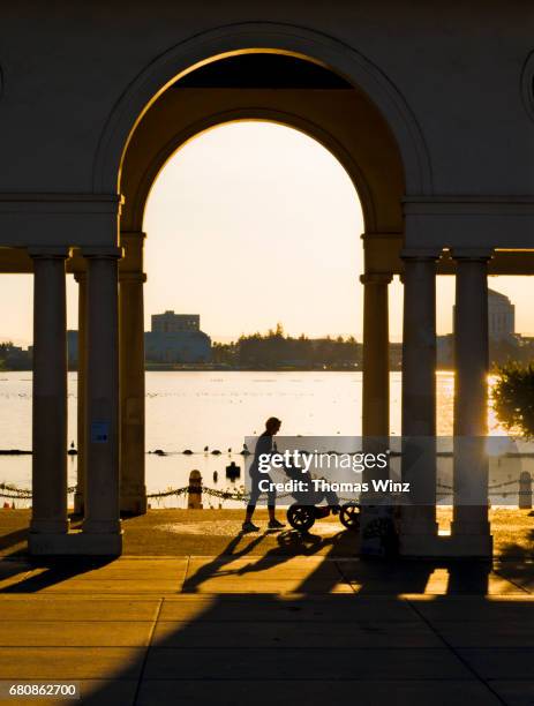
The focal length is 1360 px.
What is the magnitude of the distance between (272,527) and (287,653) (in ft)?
40.1

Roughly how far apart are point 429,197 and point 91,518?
7600 mm

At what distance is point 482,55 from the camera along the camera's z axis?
22188mm

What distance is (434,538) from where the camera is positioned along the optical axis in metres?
22.4

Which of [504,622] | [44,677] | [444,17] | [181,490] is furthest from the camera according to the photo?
[181,490]

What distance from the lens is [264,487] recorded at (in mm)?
26766

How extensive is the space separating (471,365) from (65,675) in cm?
1162

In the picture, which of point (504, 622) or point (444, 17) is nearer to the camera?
point (504, 622)

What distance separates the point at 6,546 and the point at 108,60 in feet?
27.5

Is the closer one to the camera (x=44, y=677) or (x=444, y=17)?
(x=44, y=677)

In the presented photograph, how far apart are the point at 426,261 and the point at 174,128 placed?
802 centimetres

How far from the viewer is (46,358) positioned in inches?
868

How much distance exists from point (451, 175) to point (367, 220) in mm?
6609

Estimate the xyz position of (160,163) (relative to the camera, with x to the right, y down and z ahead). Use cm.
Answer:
(-220, -394, 2819)

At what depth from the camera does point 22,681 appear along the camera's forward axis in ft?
40.3

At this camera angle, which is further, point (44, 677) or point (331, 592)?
point (331, 592)

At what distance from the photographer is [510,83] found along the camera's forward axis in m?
22.2

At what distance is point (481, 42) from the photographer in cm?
2217

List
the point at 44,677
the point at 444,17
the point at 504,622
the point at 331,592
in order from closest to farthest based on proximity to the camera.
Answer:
the point at 44,677, the point at 504,622, the point at 331,592, the point at 444,17

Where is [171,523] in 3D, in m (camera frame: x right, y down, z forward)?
(-1.89, 3.37, 26.88)

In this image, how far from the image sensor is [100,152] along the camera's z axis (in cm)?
2194

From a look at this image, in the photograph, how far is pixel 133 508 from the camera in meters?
28.6

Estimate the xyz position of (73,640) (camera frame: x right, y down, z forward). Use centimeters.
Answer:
(-202, 300, 1415)
